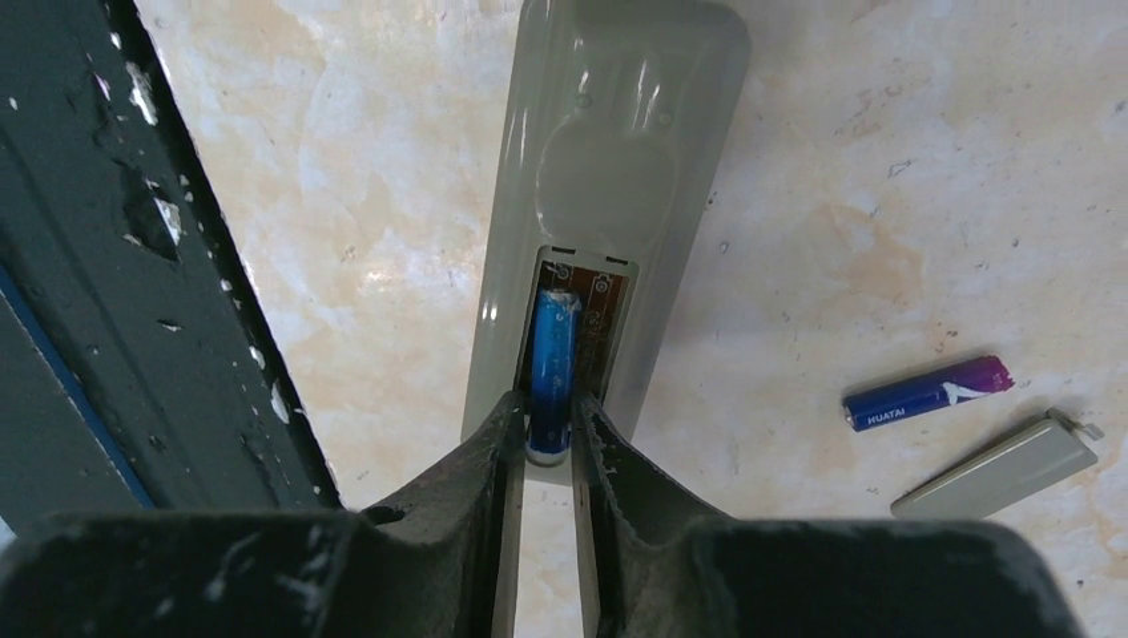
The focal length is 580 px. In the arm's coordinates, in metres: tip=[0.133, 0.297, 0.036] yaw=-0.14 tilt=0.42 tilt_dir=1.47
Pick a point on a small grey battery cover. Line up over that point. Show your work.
Small grey battery cover: at (1043, 455)
Going straight down, the gripper lands at: (549, 402)
Error right in the image: about 0.149 m
Error up in the image: about -0.026 m
Image right, in the arm's axes = (cos(yaw), sin(yaw)) = (cos(-0.14), sin(-0.14)) = (0.990, -0.140)
Image up, in the arm's axes = (-sin(yaw), cos(yaw)) = (0.140, 0.990)
Move = error right * image right + error up * image up = 0.149 * (0.990, -0.140) + (-0.026) * (0.140, 0.990) = (0.144, -0.047) m
Target = tip + move = (0.133, 0.297) + (0.144, -0.047) = (0.277, 0.250) m
Distance to move = sqrt(0.144^2 + (-0.047)^2) = 0.151 m
Lined up to begin with (within 0.02 m)? 0.151 >= 0.02, so no
